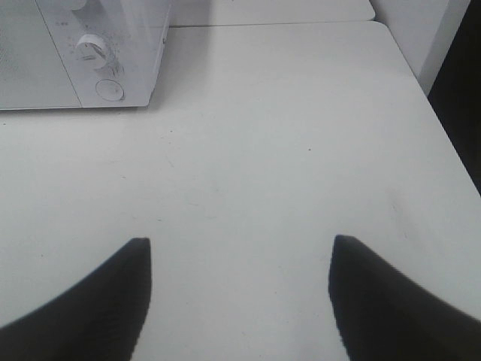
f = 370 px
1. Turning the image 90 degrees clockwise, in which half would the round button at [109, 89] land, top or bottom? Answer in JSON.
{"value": "top"}
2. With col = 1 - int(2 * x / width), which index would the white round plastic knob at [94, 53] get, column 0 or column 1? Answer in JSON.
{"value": "column 1"}
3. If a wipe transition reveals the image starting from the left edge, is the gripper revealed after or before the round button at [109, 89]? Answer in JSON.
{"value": "after"}
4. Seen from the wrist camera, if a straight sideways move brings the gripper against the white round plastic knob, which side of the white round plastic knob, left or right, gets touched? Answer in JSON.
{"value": "right"}
